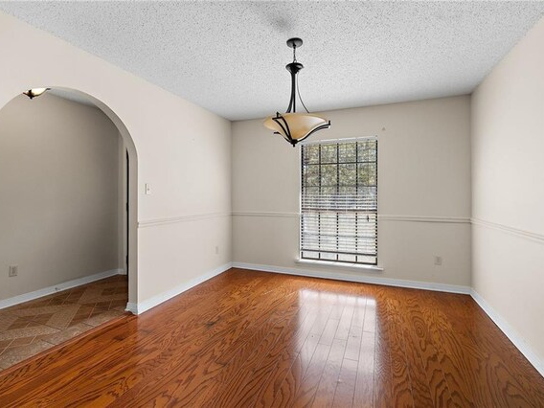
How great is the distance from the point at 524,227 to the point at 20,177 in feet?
17.1

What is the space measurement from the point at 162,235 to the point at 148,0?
243 cm

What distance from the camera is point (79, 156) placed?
4260mm

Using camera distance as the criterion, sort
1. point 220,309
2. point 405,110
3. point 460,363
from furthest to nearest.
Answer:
point 405,110 > point 220,309 > point 460,363

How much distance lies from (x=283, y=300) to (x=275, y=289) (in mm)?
418

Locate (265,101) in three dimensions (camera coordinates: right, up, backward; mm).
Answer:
(-87, 1391, -4066)

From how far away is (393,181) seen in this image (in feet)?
14.1

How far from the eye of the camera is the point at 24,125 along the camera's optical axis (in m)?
3.56

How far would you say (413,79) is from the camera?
11.0 ft

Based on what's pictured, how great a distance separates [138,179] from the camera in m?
3.22

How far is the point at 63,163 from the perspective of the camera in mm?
4035

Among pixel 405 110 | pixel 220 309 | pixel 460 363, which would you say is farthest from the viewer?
pixel 405 110

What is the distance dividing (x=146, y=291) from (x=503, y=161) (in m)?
3.88

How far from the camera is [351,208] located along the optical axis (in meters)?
4.53

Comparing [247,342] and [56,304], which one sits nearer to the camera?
[247,342]

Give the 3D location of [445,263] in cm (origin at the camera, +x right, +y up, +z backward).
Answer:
(229, -79, -404)

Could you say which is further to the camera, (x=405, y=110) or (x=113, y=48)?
(x=405, y=110)

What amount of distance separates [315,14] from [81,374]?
306 centimetres

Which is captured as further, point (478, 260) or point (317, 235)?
point (317, 235)

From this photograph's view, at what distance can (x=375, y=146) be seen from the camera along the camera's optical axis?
4.41 metres

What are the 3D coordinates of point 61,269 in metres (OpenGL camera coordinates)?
(-2.84, -0.89, -3.98)

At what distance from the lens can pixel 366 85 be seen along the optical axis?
354 centimetres

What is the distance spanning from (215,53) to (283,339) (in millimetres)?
2633
